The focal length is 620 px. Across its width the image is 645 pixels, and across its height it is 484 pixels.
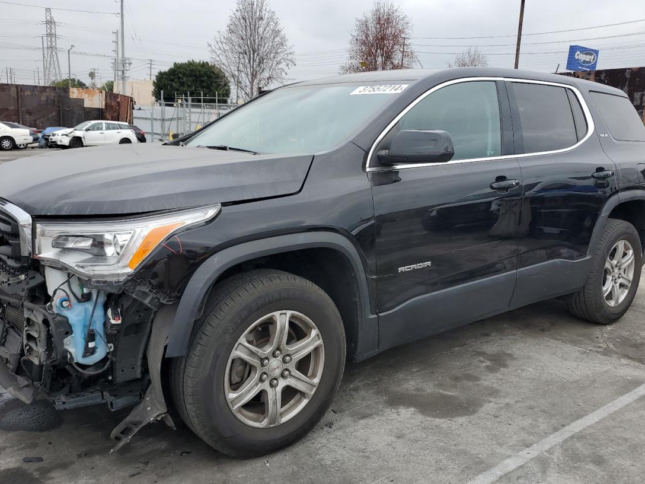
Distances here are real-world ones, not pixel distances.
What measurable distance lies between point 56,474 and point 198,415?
0.75 metres

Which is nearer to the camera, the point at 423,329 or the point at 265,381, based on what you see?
the point at 265,381

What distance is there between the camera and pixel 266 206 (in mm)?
2804

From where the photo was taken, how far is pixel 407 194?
3.29 meters

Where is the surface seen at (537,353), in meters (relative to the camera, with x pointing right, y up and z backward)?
(1.53, -0.80, -4.38)

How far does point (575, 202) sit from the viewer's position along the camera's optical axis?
4.28 meters

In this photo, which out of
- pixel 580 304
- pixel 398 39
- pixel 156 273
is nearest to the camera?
pixel 156 273

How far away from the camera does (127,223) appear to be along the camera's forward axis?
2.50 metres

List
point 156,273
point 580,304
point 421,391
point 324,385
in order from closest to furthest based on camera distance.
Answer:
point 156,273, point 324,385, point 421,391, point 580,304

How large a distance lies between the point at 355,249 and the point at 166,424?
1.24 m

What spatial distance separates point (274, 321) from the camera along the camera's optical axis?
2.84 metres

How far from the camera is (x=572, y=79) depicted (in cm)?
477

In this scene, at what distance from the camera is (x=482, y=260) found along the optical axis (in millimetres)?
3712

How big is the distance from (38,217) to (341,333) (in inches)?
58.8

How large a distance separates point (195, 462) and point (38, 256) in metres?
1.19

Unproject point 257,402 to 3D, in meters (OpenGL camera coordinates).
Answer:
(-0.32, -0.78, -2.99)

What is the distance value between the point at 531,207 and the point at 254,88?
33.4 meters

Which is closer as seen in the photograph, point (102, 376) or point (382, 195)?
point (102, 376)

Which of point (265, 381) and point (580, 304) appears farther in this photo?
point (580, 304)

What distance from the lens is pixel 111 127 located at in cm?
3039

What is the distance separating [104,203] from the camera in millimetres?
2517

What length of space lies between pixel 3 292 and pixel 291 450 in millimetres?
1546

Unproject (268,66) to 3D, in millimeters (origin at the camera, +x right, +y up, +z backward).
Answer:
(-3133, 10137, -35799)
